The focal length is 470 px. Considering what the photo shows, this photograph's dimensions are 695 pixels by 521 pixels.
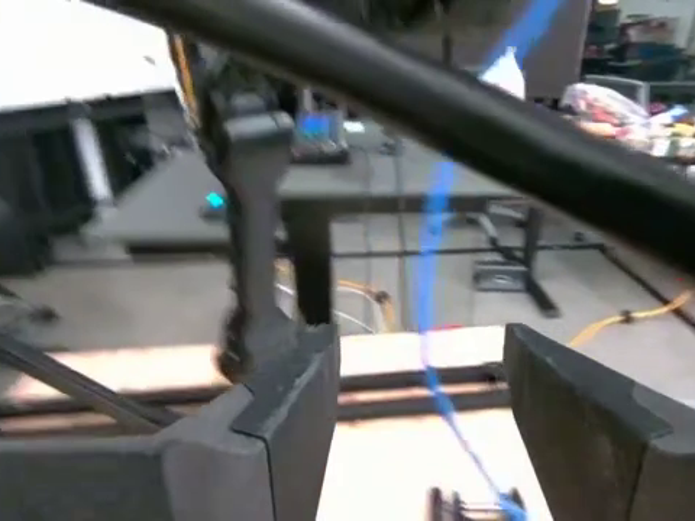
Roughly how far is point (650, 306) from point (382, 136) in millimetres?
1874

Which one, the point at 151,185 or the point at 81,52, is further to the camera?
the point at 81,52

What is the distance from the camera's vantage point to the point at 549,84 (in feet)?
9.369

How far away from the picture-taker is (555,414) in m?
0.078

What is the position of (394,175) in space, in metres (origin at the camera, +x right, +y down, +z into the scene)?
(0.091, -0.159, 0.879)

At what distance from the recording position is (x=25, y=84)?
7.322 ft

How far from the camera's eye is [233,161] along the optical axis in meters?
0.440

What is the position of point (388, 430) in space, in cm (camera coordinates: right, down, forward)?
(5.5, 22.1, 60.3)

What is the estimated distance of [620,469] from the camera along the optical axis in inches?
2.38

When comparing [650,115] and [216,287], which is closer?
[650,115]

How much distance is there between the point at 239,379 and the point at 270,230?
211mm

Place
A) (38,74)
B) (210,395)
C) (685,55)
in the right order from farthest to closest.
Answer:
(685,55) > (38,74) > (210,395)

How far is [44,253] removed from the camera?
2572 millimetres

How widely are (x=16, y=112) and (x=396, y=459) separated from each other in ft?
8.153

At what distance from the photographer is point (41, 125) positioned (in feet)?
7.675

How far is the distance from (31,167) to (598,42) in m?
3.691

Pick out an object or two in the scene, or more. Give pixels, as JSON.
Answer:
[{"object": "strand", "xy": [430, 239]}]

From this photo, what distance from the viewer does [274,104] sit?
0.443 metres
